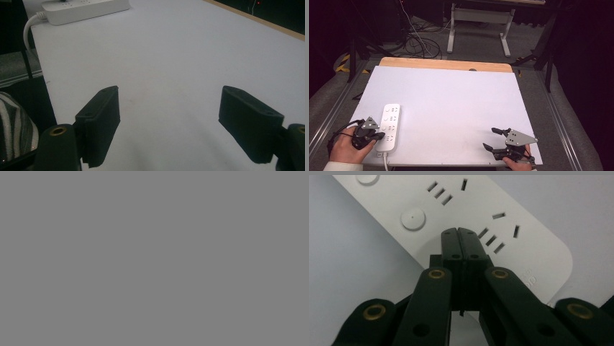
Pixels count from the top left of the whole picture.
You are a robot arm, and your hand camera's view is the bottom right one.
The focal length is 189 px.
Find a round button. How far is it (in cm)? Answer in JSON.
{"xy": [412, 218], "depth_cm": 11.2}
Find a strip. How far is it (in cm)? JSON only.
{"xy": [443, 202], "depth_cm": 11.6}
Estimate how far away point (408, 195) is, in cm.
11.7
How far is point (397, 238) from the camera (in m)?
0.113
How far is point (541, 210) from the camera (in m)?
0.142
